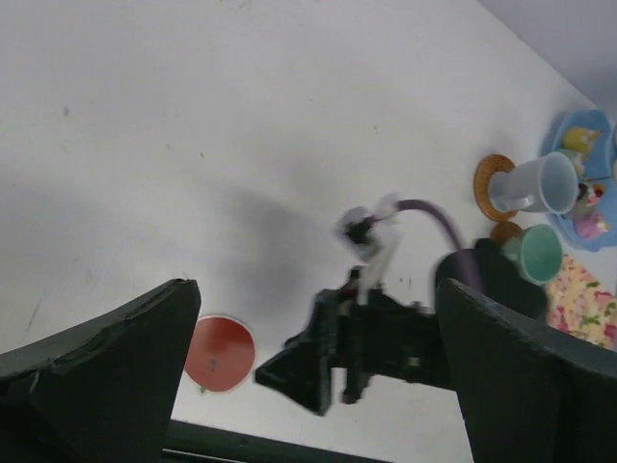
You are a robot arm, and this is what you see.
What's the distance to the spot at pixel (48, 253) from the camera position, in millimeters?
398
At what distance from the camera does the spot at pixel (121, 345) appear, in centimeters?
9.5
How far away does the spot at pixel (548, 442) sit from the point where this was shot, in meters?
0.075
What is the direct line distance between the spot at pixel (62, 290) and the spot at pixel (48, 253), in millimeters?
38
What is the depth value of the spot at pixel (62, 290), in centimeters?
40.1
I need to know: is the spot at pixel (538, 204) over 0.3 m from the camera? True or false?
true
